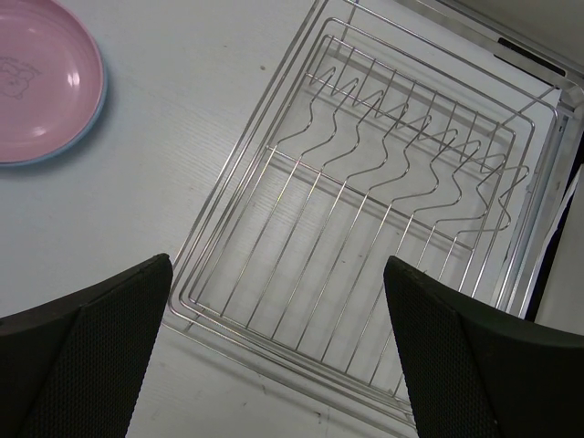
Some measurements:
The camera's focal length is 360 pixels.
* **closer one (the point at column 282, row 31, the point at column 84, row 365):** the point at column 84, row 365
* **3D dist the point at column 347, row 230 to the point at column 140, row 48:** 34.4 cm
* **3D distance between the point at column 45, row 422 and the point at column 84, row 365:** 1.4 cm
